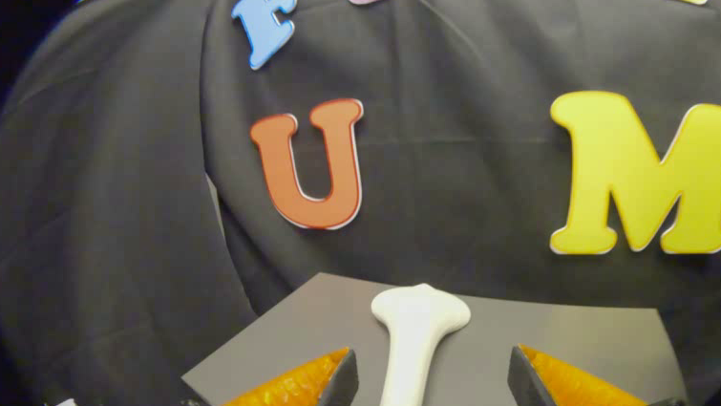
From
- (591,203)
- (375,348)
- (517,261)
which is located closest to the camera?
(375,348)

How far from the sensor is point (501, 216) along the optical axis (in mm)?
465

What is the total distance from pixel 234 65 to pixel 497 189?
0.673 m

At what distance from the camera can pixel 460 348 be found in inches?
10.11

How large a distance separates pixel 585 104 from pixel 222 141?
0.742 metres

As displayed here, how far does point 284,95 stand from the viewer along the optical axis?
587 mm

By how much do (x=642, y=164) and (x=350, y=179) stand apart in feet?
1.654

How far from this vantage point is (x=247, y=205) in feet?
2.304

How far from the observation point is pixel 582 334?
0.741ft

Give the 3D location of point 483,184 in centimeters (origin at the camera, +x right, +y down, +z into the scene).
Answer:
(19.4, -3.6, 46.2)

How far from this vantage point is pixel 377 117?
1.685ft

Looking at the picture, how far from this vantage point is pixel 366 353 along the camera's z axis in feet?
0.856

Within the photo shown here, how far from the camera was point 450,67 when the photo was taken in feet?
1.395

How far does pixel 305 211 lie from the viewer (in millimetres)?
648

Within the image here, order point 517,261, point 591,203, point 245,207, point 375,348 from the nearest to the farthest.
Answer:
point 375,348
point 591,203
point 517,261
point 245,207

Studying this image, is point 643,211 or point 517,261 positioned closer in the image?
point 643,211

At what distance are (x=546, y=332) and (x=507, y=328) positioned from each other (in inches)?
1.72

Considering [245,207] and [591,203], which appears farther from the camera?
[245,207]

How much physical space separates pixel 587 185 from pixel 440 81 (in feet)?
0.979

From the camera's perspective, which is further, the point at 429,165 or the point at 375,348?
the point at 429,165

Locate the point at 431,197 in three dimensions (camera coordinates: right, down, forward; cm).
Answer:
(11.8, -1.2, 51.0)

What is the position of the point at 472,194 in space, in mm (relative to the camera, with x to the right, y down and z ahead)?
(179, -18, 476)

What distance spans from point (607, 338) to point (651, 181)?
0.304m
